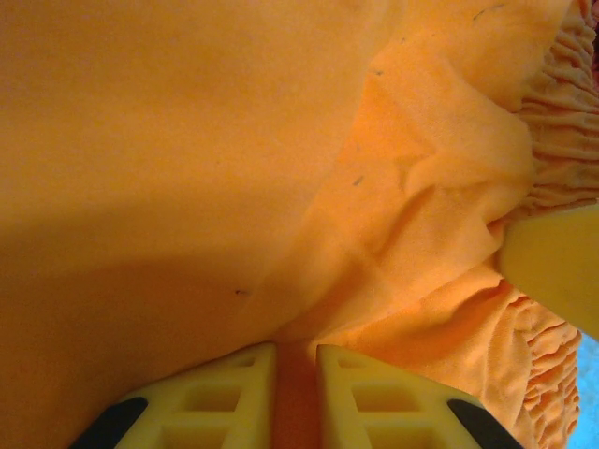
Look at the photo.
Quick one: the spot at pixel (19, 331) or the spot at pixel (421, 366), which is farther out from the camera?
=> the spot at pixel (421, 366)
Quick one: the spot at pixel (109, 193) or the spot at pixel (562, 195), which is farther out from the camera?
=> the spot at pixel (562, 195)
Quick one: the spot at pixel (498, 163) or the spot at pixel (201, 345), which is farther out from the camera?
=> the spot at pixel (498, 163)
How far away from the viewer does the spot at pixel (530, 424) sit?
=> approx. 0.138 meters
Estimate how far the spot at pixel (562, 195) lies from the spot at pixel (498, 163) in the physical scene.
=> approx. 0.040 meters
